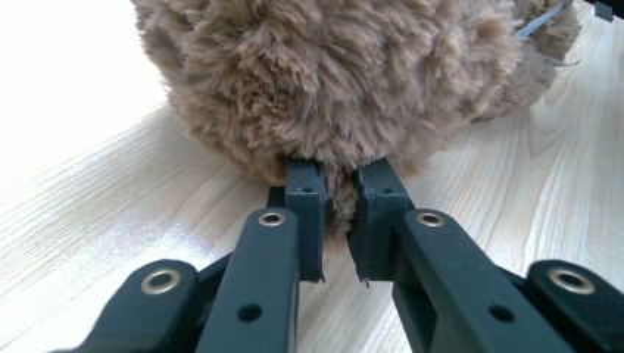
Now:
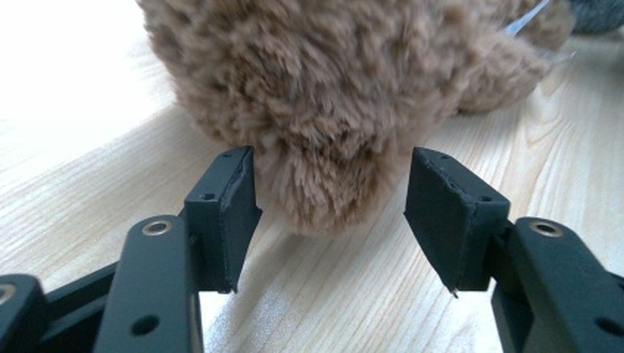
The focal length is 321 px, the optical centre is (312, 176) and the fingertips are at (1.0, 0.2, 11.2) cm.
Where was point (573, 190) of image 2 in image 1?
[576, 205]
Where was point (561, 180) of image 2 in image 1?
[564, 194]
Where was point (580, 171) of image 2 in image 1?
[583, 185]
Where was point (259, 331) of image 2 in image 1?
out of view
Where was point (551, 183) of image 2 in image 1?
[554, 197]
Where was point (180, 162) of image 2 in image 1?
[166, 168]
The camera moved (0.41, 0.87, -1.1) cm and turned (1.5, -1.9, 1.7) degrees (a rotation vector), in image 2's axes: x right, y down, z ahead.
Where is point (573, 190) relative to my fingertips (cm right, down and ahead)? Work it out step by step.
In image 1: (576, 205)
Lens distortion: small
Without the rotation = (576, 205) rotated by (-1.5, 1.9, -1.7) degrees = (596, 206)
Disparity in x = 596 - 573 = 23 px
Pixels from centre = 596 - 312 = 284 px
Depth = (focal length * move right - pixels from centre * move ahead) / disparity = (321 * 0.41 - 284 * (-1.1)) / 23 = (131.61 - (-312.4)) / 23 = 444.01 / 23 = 19.3 cm
Right of the camera: about 15.9 cm
Down from the camera: about 0.8 cm
From the fingertips = (right, down, depth) - fingertips = (15.9, 0.8, 19.3) - (1.0, 0.2, 11.2) = (14.9, 0.6, 8.1) cm
Would the fingertips close on that exact spot? no
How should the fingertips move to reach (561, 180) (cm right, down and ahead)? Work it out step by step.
In image 1: (564, 194)
Lens distortion: small
Without the rotation = (564, 194) rotated by (-1.5, 1.9, -1.7) degrees = (583, 195)
Disparity in x = 583 - 561 = 22 px
Pixels from centre = 583 - 312 = 271 px
Depth = (focal length * move right - pixels from centre * move ahead) / disparity = (321 * 0.41 - 271 * (-1.1)) / 22 = (131.61 - (-298.1)) / 22 = 429.71 / 22 = 19.5 cm
Right of the camera: about 15.4 cm
Down from the camera: about 0.2 cm
From the fingertips = (right, down, depth) - fingertips = (15.4, 0.2, 19.5) - (1.0, 0.2, 11.2) = (14.4, 0.0, 8.3) cm
Would the fingertips close on that exact spot? no
